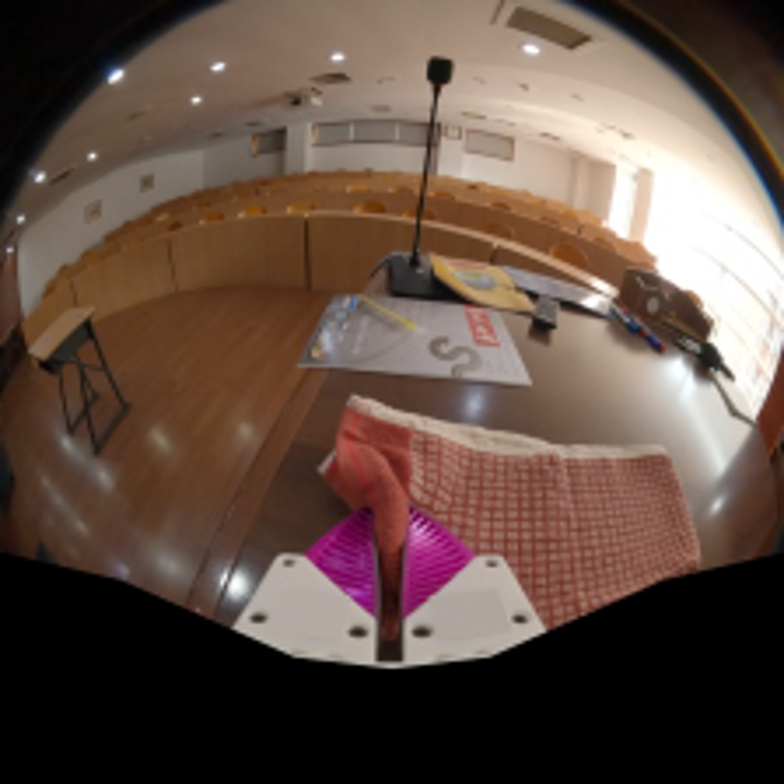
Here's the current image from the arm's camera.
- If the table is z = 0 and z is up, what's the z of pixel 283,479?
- Approx. 0 millimetres.
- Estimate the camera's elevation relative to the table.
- Approx. 214 millimetres.
